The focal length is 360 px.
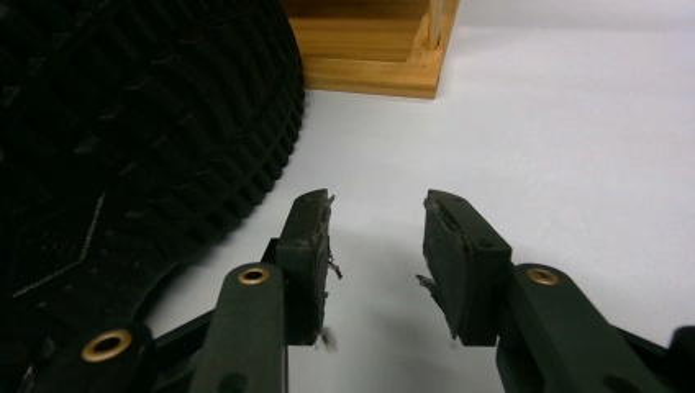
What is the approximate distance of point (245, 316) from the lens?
0.059 m

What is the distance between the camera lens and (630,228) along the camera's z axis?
0.451 ft

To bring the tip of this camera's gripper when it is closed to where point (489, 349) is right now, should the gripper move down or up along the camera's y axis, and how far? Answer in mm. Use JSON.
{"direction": "down", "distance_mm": 42}

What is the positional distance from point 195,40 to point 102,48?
33 millimetres

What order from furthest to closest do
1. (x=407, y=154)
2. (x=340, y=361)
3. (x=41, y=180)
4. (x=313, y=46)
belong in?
(x=313, y=46)
(x=407, y=154)
(x=340, y=361)
(x=41, y=180)

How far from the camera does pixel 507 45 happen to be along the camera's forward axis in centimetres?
22.3

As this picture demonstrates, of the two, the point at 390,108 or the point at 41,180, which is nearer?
the point at 41,180

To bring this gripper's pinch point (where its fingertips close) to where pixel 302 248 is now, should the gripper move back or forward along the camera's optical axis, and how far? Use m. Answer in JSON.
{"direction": "back", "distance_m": 0.039}

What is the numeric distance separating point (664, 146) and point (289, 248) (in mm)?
181

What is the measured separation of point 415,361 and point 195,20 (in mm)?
143

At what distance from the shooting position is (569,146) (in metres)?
0.166

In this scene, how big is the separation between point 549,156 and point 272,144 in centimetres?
13.0

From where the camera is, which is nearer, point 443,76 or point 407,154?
point 407,154

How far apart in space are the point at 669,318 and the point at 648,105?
0.373ft

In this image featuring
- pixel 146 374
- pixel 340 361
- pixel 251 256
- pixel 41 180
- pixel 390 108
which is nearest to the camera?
pixel 146 374

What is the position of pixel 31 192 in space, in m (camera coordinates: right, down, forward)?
(-0.082, -0.001, 0.092)

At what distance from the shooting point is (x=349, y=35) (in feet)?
0.811

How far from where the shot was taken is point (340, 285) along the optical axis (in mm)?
138

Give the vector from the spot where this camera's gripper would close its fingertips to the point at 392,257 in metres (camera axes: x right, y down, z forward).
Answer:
(0.010, 0.016, 0.030)

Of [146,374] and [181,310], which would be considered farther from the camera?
[181,310]

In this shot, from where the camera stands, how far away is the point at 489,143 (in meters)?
0.174

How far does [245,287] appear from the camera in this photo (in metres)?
0.066

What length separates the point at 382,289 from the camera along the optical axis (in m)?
0.135

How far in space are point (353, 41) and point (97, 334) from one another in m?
0.229

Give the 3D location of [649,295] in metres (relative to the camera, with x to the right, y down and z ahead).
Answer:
(0.104, 0.034, 0.121)

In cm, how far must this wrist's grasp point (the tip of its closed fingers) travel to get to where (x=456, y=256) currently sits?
3.7

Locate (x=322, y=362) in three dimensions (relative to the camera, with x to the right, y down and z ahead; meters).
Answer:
(-0.008, 0.057, 0.122)
